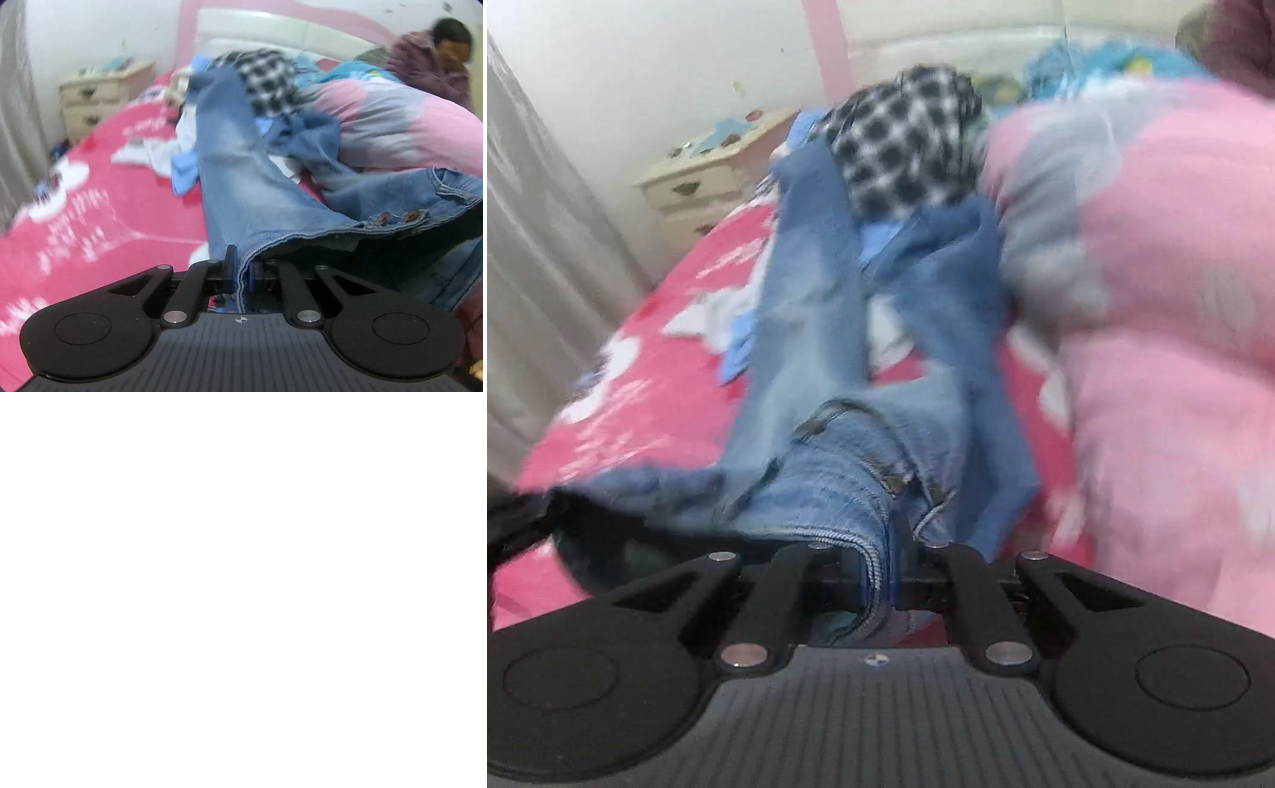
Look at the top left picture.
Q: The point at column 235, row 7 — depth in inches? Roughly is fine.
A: 36 in
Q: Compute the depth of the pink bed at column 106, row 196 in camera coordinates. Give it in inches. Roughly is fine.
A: 15 in
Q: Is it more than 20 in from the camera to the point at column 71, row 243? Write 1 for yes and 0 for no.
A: 0
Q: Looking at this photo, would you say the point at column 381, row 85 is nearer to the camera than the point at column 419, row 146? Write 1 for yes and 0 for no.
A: 0
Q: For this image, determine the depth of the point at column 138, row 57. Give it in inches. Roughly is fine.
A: 46 in
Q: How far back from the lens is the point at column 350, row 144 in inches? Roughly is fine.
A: 19 in
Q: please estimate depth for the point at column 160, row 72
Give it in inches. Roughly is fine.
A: 49 in
